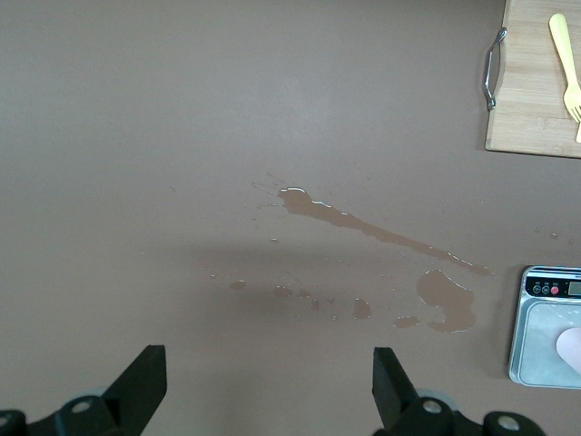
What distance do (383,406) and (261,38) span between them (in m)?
0.529

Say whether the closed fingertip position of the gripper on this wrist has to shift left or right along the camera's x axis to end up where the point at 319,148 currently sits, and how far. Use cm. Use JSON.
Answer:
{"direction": "right", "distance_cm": 5.0}

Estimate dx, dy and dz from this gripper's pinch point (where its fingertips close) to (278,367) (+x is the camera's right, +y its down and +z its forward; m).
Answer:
(-0.015, 0.186, 0.435)

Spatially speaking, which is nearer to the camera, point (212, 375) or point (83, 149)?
point (83, 149)

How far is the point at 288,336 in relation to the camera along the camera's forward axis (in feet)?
1.941

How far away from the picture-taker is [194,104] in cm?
53.6

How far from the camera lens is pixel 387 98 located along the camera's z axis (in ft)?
1.762

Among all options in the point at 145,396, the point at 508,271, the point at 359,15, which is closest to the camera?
the point at 145,396

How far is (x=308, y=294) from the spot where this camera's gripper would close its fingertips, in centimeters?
42.2

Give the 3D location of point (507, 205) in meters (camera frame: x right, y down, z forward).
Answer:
(0.344, -0.026, 0.561)

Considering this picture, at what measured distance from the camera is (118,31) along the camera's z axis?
52.1cm

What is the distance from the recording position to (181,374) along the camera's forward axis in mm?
600

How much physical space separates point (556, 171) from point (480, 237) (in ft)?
0.514

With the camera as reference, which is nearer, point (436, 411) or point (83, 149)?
point (436, 411)

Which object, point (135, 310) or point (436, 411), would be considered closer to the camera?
point (436, 411)

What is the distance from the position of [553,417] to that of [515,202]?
1.284 feet

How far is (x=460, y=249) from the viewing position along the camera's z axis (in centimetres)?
57.1

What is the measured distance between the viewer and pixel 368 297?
58.2 cm

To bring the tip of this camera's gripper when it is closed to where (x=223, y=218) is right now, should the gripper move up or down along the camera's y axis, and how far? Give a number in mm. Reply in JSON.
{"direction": "up", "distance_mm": 68}

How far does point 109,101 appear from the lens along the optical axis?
1.756 feet

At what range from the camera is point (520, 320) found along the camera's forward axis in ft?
1.852

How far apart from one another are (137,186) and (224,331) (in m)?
0.276

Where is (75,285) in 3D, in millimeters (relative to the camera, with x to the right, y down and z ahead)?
(-360, 105, 577)

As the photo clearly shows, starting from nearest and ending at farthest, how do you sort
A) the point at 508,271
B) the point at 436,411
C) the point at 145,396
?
the point at 436,411 → the point at 145,396 → the point at 508,271

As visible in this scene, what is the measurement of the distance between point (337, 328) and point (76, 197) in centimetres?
47.3

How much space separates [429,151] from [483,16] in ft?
0.689

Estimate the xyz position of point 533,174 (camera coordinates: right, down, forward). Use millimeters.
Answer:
(382, -75, 554)
